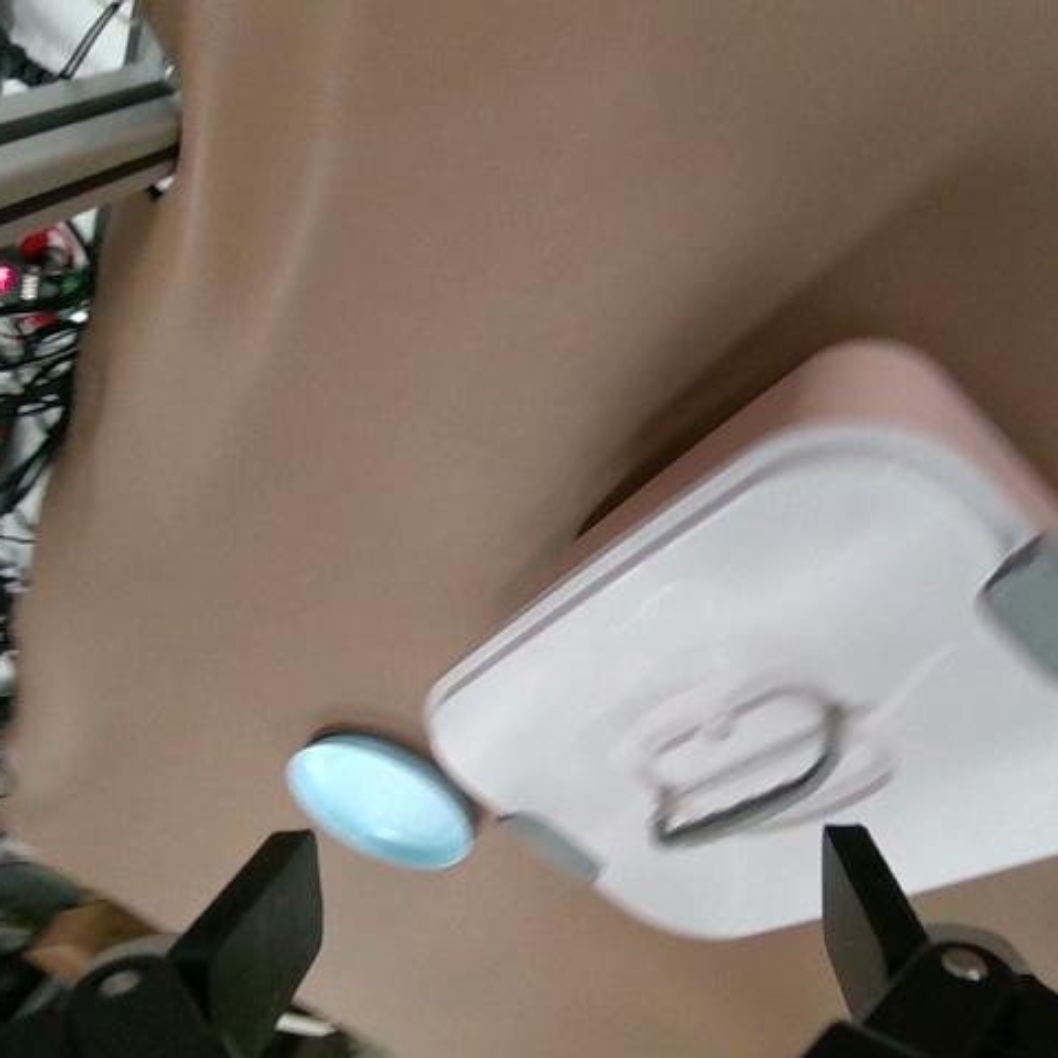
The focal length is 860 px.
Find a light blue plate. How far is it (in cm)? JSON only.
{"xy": [366, 787], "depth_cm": 80.3}
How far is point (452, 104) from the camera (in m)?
0.406
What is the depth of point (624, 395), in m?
0.478
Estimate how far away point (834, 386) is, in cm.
36.4
